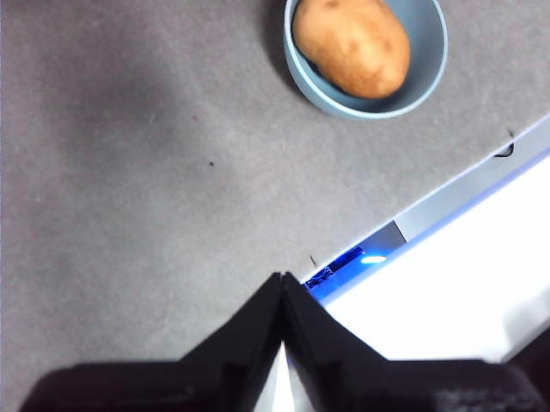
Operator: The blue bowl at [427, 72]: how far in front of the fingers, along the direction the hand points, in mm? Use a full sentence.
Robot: The remaining forward travel before the fingers are even with the blue bowl at [427, 72] is 199 mm.
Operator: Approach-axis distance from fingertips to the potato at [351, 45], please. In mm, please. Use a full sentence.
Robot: Along the gripper's pointing direction, the potato at [351, 45] lies ahead of the fingertips by 186 mm.
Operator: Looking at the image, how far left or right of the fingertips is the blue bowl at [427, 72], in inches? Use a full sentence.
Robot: The TCP must translate sideways to align with the blue bowl at [427, 72], by 4.2 in to the right.
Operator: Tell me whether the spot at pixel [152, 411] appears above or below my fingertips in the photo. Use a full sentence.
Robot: The spot at pixel [152, 411] appears below the fingertips in the photo.
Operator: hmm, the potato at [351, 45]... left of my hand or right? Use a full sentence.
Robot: To reach the potato at [351, 45], the hand has to go right.
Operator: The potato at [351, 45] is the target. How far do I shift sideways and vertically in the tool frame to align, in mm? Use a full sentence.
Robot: The in-plane displacement from the gripper axis to the potato at [351, 45] amounts to 47 mm to the right and 81 mm up.
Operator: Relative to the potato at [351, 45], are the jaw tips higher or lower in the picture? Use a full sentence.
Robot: In the picture, the jaw tips appear lower than the potato at [351, 45].
